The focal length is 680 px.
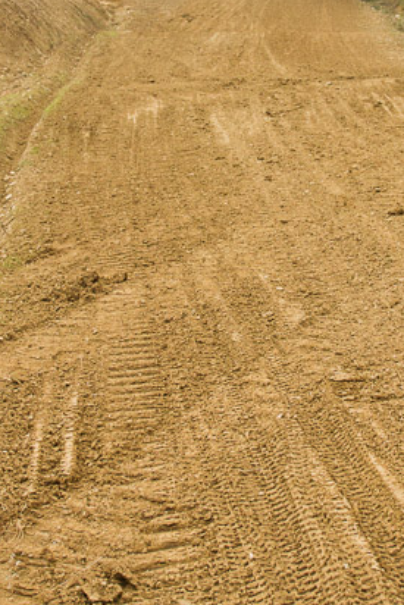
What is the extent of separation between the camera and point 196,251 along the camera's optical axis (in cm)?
618

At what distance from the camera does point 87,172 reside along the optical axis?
7.92 m

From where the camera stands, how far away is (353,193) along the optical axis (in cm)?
693

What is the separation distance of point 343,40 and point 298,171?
6471 millimetres

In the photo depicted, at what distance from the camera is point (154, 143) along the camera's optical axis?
337 inches

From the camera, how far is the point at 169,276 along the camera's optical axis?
19.2 ft

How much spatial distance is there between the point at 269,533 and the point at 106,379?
5.44ft

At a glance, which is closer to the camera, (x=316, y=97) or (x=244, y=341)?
(x=244, y=341)

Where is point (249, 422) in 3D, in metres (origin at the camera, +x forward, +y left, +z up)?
(4.27, -0.29, -0.71)

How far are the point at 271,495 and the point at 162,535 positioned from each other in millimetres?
599

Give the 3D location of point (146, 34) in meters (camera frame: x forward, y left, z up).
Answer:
(13.80, 1.19, 5.61)

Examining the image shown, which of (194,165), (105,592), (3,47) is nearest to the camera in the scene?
(105,592)

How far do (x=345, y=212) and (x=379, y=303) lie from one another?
161 cm

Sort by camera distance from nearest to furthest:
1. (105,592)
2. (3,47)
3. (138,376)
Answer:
(105,592)
(138,376)
(3,47)

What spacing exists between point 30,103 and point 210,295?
5883 mm

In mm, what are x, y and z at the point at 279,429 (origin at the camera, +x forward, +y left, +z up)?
(4199, -472, -747)

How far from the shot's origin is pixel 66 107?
9.88 metres

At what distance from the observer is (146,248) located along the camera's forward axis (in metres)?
6.30

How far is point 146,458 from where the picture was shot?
13.5ft

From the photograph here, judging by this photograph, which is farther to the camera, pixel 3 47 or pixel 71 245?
pixel 3 47

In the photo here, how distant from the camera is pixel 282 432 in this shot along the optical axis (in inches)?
164

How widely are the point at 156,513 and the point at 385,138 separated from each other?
19.5 ft

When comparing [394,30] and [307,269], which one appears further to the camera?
[394,30]
